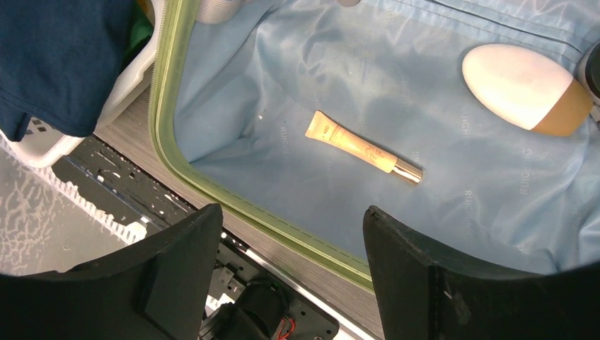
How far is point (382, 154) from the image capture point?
0.31 m

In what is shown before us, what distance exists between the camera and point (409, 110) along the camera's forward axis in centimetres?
28.7

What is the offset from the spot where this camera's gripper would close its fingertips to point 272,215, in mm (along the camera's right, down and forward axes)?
(-18, 17, 110)

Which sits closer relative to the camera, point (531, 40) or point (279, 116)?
point (531, 40)

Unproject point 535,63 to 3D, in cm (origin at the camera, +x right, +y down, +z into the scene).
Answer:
(19.3, -8.9, 24.5)

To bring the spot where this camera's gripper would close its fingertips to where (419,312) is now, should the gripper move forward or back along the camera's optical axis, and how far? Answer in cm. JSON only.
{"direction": "back", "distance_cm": 6.7}

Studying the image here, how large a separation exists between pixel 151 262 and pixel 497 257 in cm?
32.5

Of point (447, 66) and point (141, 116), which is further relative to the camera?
point (141, 116)

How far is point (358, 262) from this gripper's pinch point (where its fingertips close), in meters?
0.12

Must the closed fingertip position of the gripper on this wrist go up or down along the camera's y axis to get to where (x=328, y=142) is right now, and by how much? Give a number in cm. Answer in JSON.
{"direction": "up", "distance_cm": 5.1}

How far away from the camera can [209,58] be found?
10.57 inches

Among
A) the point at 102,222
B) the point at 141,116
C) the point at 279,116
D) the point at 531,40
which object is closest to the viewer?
the point at 531,40

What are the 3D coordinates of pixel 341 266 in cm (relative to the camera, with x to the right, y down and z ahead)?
(3.5, 7.2, 23.9)

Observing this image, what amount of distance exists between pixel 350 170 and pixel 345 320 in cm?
20.2

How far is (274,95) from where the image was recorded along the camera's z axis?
13.23 inches

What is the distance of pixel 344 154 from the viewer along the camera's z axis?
325 mm

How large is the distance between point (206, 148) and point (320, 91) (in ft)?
0.41

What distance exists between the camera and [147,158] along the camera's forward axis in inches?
16.58

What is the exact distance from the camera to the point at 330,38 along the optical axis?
0.29 m

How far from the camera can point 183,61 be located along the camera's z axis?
25.0 centimetres

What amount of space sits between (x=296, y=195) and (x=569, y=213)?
0.795 feet

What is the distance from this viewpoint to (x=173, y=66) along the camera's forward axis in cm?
24.4

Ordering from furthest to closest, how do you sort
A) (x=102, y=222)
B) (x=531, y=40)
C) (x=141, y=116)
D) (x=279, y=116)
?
(x=102, y=222)
(x=141, y=116)
(x=279, y=116)
(x=531, y=40)

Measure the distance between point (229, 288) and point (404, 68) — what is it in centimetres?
35.2

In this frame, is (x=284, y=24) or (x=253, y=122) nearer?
(x=284, y=24)

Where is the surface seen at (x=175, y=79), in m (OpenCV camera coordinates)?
(-0.100, -0.078, 0.252)

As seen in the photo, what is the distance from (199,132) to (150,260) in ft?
0.74
